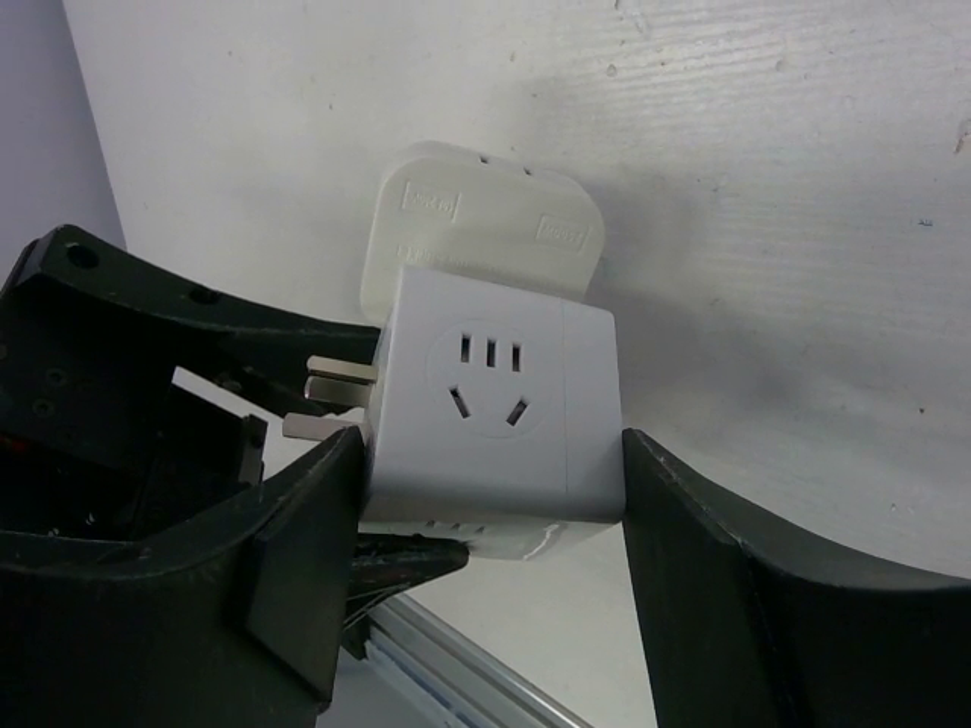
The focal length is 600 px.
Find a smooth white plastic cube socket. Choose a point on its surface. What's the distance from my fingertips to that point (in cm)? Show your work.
Where the fingertips would meet: at (492, 445), depth ~ 14.9 cm
Smooth white plastic cube socket: at (493, 413), depth ~ 13.5 cm
Forward = object depth - fingertip depth = 13.5 - 14.9 = -1.4 cm
Right of the fingertips ~ 0.1 cm
Down from the fingertips ~ -0.9 cm
Distance = sqrt(forward**2 + right**2 + down**2) = sqrt((-1.4)**2 + 0.1**2 + (-0.9)**2) = 1.7 cm
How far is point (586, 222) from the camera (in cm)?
16.1
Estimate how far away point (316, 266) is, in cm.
34.1
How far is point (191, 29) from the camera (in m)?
0.36
